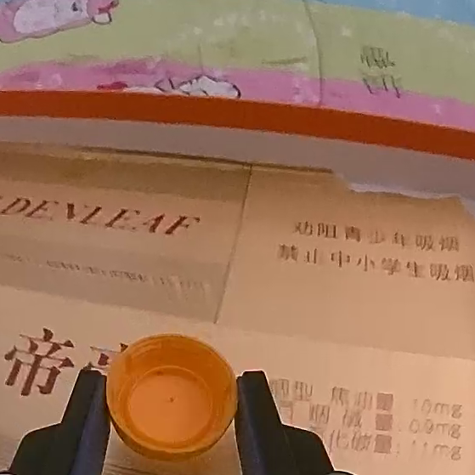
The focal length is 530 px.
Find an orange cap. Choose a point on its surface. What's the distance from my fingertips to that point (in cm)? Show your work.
Where the fingertips would meet: pixel (179, 395), depth ≈ 12.9 cm
Orange cap: pixel (168, 387), depth ≈ 12.2 cm
Ahead = object depth - fingertip depth = 12.2 - 12.9 = -0.7 cm
Right of the fingertips ≈ -0.3 cm
Down from the fingertips ≈ -0.4 cm
Straight-line distance = sqrt(ahead^2 + right^2 + down^2) = sqrt((-0.7)^2 + (-0.3)^2 + (-0.4)^2) = 0.9 cm
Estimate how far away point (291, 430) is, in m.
0.098
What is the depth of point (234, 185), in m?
0.210
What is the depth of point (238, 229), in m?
0.193
